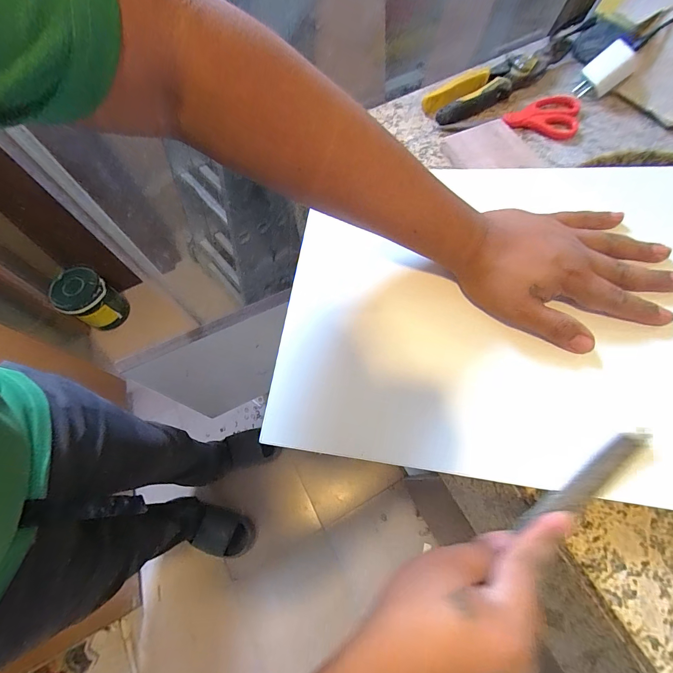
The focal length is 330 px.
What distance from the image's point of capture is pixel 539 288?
0.258 metres

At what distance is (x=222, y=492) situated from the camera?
3.451 ft

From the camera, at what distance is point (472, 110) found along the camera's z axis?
435mm

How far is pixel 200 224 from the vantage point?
128.9 cm

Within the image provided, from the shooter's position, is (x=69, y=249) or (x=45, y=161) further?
(x=69, y=249)

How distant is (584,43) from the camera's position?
458 millimetres

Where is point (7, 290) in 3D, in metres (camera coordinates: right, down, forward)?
(-1.133, -0.160, 1.138)

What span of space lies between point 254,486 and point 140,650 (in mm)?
508

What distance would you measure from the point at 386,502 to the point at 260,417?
1.672 feet

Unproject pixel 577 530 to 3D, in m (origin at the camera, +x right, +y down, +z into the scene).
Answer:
(0.181, 0.146, 0.248)

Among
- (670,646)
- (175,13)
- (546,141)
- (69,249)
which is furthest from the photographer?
(69,249)

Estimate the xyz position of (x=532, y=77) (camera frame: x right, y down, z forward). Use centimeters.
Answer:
(27.1, -35.8, 45.7)

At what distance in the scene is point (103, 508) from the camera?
510mm

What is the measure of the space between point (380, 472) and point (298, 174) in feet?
3.458

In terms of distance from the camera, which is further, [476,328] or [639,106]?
[639,106]

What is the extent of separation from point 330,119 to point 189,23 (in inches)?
3.44

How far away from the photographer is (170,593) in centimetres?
101.6

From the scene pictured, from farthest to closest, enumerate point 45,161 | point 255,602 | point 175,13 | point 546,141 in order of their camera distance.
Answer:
point 255,602, point 546,141, point 45,161, point 175,13

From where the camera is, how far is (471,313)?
0.974 feet

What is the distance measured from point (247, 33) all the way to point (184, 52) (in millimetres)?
39

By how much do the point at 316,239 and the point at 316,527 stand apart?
104.6 centimetres

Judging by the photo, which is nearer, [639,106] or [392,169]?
[392,169]

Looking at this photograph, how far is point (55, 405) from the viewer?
1.534ft
